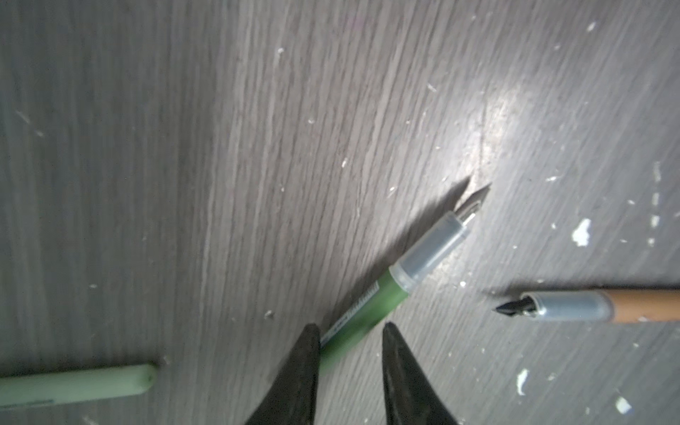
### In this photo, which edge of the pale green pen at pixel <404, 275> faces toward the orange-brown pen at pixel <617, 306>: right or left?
Right.

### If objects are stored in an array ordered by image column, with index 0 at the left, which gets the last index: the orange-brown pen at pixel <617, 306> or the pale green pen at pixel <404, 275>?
The orange-brown pen.

